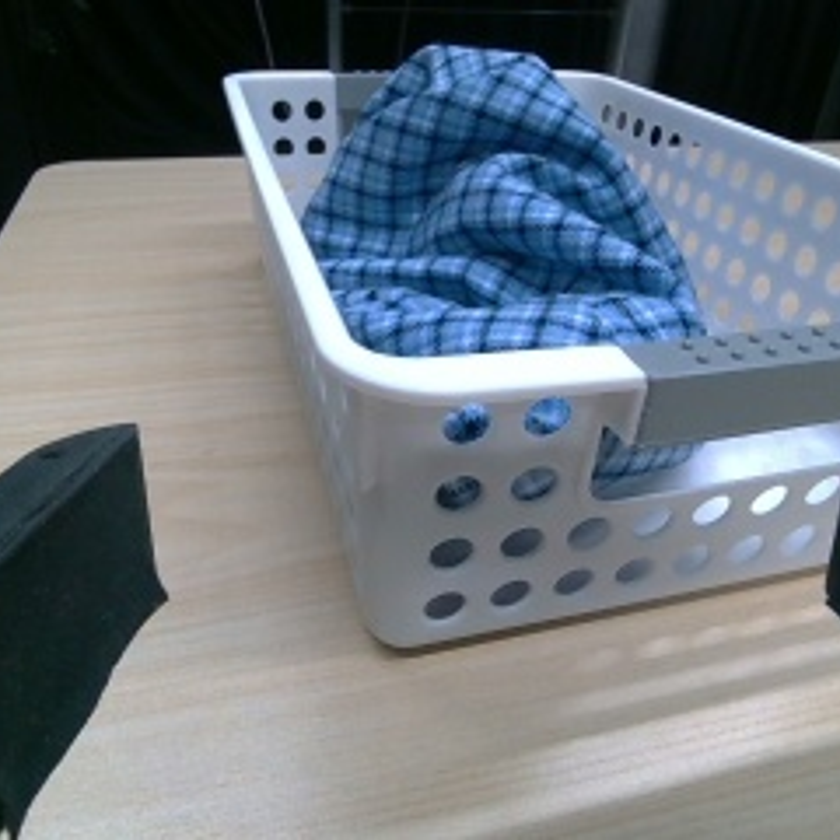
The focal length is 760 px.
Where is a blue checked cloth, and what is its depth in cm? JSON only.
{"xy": [495, 229], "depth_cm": 20.4}
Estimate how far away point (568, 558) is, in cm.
15.3
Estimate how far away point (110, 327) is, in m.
0.28
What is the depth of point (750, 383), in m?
0.12
